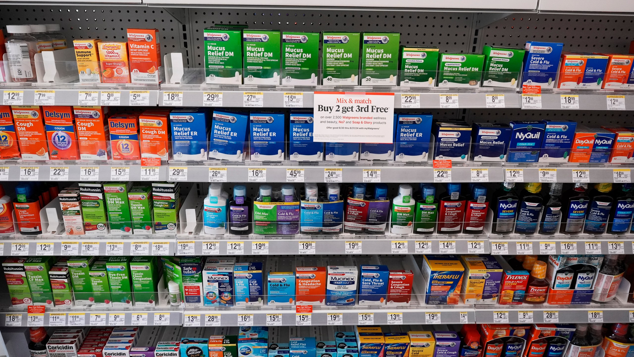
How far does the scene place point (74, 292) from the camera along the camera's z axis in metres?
2.35

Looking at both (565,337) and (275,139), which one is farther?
(565,337)

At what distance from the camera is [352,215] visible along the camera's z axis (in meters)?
2.28

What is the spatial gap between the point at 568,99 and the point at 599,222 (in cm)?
79

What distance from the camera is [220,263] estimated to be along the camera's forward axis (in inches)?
95.1

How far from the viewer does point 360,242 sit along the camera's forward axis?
227 centimetres

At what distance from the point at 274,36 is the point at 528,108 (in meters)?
1.40

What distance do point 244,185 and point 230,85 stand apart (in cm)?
83

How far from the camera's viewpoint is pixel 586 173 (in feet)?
7.26

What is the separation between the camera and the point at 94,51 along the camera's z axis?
1993 mm

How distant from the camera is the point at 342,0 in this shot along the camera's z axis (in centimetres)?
189

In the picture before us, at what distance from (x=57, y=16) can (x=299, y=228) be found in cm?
189

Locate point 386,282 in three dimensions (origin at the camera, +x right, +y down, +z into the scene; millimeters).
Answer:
(419, 624, 2383)

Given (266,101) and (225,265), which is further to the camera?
(225,265)

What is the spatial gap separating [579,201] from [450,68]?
1107 millimetres

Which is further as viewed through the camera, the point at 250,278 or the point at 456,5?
the point at 250,278

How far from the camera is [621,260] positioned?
247 centimetres

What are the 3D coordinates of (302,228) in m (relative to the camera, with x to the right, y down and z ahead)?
(-0.08, 0.28, 2.27)

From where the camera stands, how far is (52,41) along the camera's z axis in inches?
82.6

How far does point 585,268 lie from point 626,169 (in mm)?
633

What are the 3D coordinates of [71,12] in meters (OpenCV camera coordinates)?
(-1.44, -0.98, 2.33)
